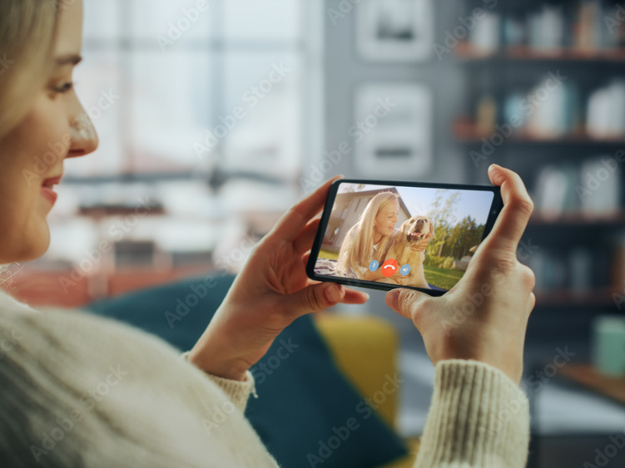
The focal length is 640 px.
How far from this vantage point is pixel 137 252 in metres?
3.60

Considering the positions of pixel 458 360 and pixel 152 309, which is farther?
pixel 152 309

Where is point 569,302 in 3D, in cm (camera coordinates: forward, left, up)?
(337, -133, -35)

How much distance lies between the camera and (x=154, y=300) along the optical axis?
1.06 metres

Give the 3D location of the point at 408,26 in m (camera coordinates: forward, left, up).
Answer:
(3.59, -0.53, 1.15)

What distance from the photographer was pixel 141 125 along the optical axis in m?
4.01

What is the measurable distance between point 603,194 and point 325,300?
10.6 feet

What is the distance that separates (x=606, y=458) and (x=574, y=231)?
1868 mm

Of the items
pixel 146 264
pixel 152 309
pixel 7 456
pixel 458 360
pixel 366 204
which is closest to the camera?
pixel 7 456

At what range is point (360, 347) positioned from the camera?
137 centimetres

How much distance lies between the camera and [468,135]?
11.2 feet

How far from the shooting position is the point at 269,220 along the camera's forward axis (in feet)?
12.7

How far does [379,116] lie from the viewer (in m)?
3.64

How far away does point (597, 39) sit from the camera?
342 centimetres

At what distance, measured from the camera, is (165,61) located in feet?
13.1

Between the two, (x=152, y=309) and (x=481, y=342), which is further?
(x=152, y=309)

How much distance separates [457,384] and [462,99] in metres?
3.43

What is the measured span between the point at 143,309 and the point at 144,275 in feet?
8.17

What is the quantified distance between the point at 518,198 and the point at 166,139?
3753 mm

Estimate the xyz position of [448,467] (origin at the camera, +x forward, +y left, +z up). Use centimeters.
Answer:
(39, -8, -14)

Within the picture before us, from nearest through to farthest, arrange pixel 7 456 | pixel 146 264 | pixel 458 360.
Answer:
pixel 7 456, pixel 458 360, pixel 146 264

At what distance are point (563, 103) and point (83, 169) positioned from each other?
278cm
